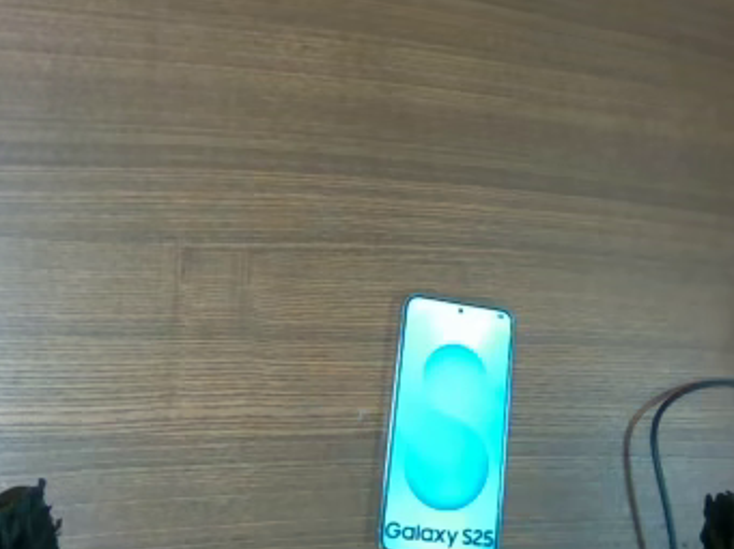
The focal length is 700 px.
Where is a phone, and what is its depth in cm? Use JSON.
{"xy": [450, 395], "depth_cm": 40.7}
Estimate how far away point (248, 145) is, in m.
0.413
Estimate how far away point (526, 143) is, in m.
0.469
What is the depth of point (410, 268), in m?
0.426
